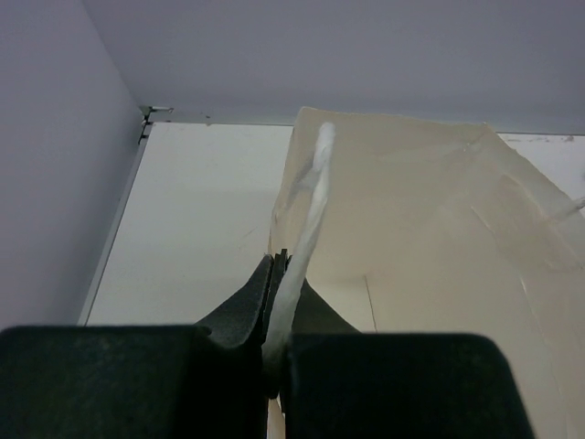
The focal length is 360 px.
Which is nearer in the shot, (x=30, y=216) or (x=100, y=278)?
(x=30, y=216)

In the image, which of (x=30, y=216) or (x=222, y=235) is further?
(x=222, y=235)

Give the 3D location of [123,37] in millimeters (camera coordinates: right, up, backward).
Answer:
(-246, 261, -496)

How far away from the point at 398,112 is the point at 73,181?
48.7cm

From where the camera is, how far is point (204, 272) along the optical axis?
452 mm

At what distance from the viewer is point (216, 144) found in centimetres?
55.5

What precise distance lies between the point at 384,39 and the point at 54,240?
49.1 cm

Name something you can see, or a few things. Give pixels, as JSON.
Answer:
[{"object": "white string handle", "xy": [316, 208]}]

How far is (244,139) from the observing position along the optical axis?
0.557 meters

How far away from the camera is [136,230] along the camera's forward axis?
48.4cm

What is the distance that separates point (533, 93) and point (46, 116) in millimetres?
659

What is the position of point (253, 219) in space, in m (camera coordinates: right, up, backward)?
(-0.061, 0.004, -0.488)

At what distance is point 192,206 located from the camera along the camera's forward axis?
0.500 metres

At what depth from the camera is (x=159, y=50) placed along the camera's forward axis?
511 mm

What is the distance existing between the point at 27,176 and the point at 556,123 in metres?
0.732

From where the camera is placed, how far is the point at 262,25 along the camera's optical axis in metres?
0.468

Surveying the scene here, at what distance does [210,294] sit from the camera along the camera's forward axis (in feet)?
1.434
